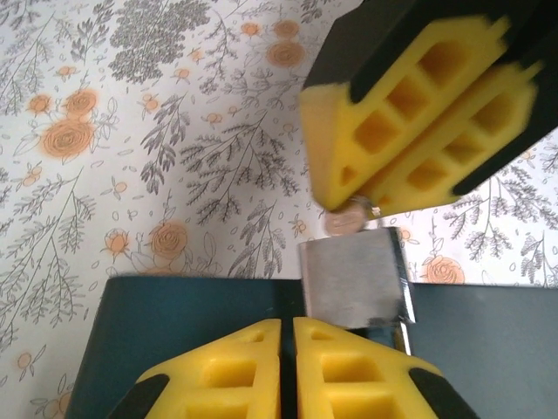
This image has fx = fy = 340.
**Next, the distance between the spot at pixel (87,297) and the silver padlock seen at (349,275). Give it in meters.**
0.211 m.

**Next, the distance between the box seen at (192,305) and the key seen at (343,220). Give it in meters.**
0.054 m.

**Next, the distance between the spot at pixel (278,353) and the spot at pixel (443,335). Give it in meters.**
0.057 m.

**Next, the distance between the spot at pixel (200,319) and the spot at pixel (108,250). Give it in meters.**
0.177 m.

